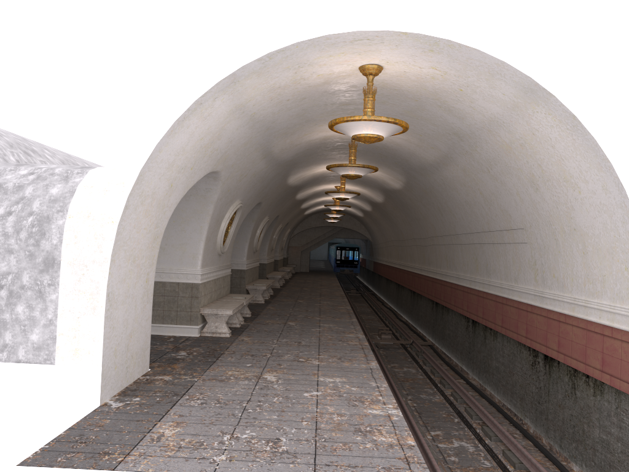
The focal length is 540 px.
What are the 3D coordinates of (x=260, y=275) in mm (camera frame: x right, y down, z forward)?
(-2193, 1598, 21974)

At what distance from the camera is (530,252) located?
8639 mm

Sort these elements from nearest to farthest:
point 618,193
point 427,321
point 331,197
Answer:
1. point 618,193
2. point 427,321
3. point 331,197

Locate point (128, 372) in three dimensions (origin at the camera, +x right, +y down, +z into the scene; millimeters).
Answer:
(-2194, 1607, 6433)

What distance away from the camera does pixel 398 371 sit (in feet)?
42.6

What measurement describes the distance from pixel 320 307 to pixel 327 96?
8664 mm

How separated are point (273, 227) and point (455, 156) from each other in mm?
12781

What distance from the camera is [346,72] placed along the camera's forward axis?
23.0ft

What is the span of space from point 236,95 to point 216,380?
11.5 feet

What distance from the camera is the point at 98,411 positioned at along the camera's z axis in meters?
5.43

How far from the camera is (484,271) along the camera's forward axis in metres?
11.2

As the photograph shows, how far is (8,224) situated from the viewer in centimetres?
739

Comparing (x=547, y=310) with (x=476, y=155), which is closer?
(x=547, y=310)

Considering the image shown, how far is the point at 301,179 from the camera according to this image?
1606 centimetres

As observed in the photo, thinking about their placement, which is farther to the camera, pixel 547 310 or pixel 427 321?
pixel 427 321

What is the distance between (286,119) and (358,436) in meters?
5.20

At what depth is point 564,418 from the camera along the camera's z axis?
7608mm

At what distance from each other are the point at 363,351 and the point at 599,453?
3750 mm

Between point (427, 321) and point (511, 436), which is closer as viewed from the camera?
point (511, 436)

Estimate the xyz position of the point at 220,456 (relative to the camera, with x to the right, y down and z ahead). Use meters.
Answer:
(-0.76, 1.79, 4.42)

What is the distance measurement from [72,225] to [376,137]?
423cm

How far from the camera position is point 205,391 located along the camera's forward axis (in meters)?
6.34

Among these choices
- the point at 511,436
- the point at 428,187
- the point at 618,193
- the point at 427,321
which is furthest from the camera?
the point at 427,321
